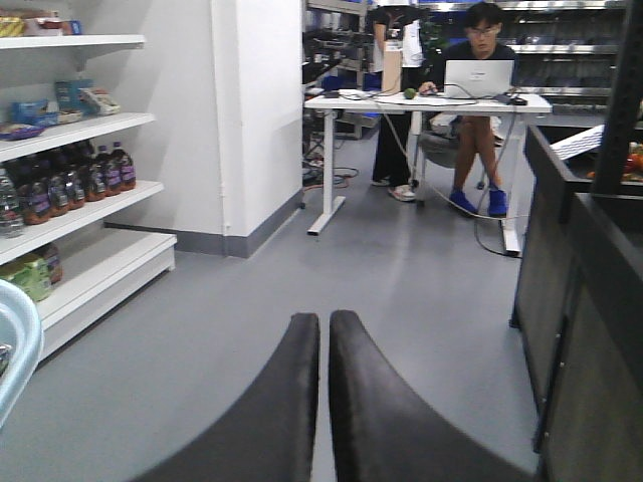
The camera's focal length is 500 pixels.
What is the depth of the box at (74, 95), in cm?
203.3
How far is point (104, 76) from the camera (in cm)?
236.0
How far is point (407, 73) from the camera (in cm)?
296.5
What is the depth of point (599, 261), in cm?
81.1
